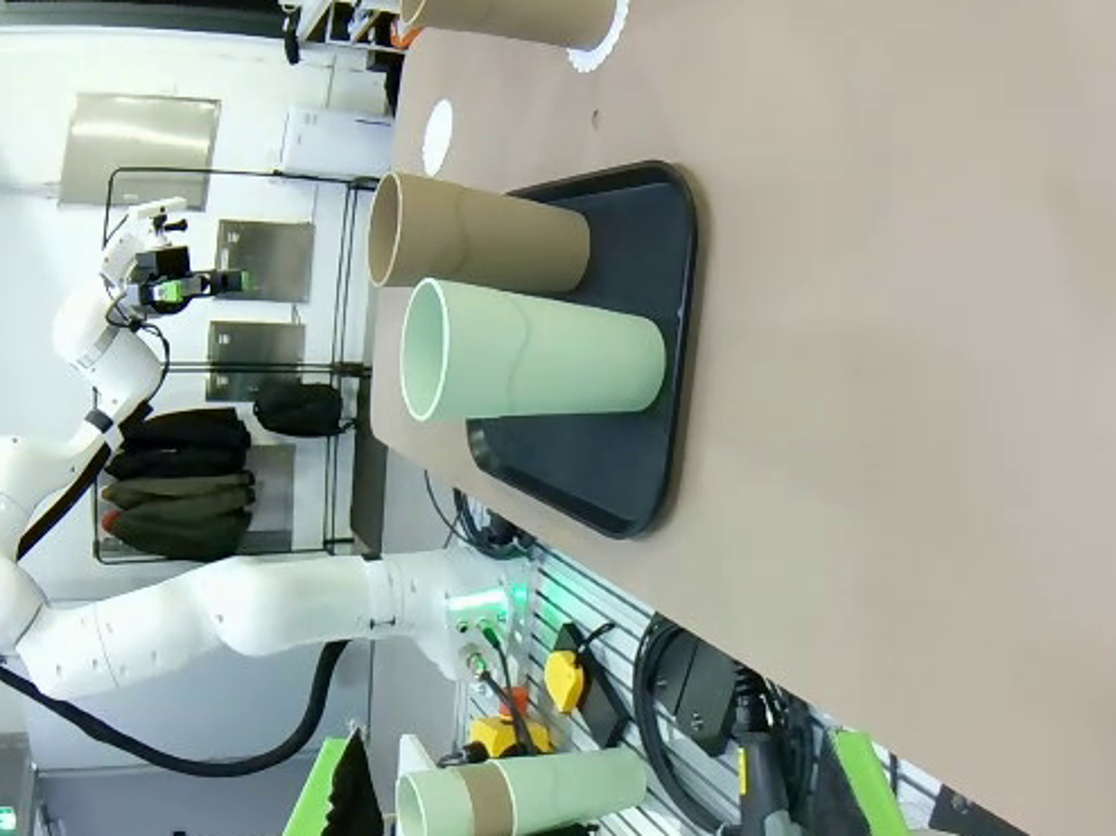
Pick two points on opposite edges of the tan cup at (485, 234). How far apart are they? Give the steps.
Physical size ≈ 16.8 cm
Edges: (371, 228), (588, 240)
Apparent size = √((588 − 371)² + (240 − 228)²) = 217 px
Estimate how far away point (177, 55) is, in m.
3.37
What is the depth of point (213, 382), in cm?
403.3
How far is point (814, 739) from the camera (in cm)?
61.4
